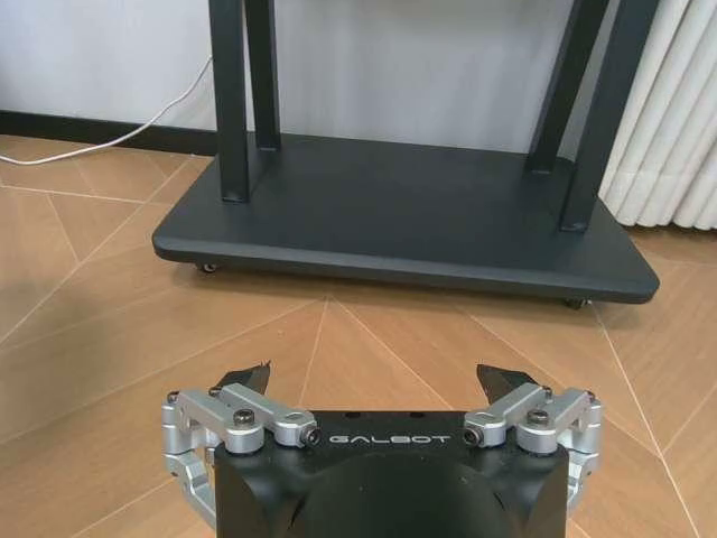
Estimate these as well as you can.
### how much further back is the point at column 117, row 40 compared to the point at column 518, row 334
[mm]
291 millimetres.

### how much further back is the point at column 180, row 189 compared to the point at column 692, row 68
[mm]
229 millimetres.

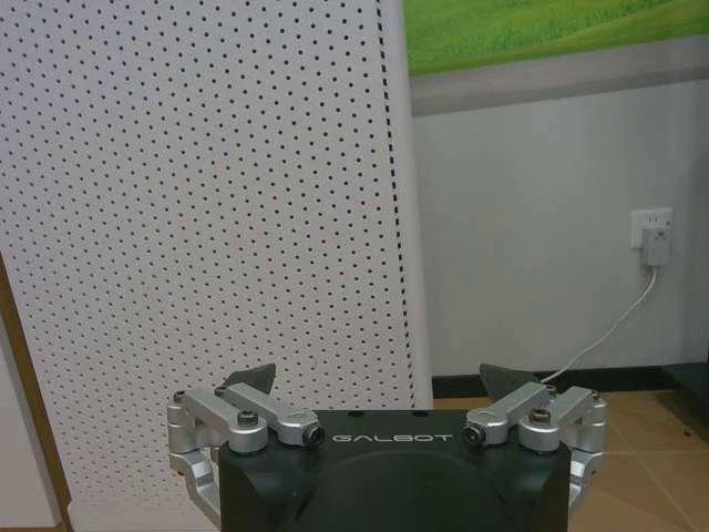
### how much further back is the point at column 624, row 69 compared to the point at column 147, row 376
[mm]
311 millimetres.

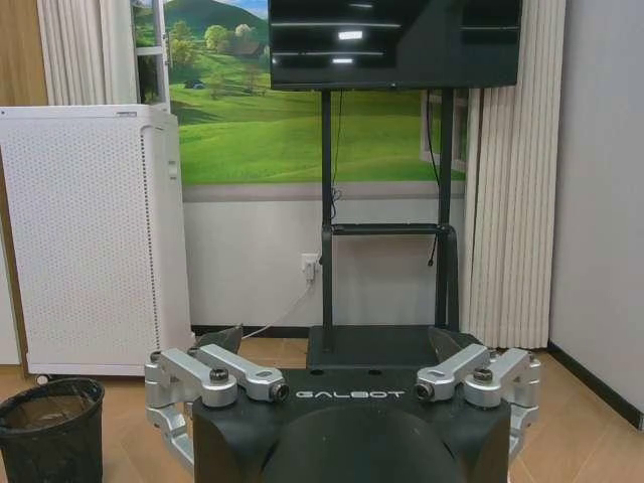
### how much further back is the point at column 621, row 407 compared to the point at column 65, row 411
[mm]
259 millimetres.

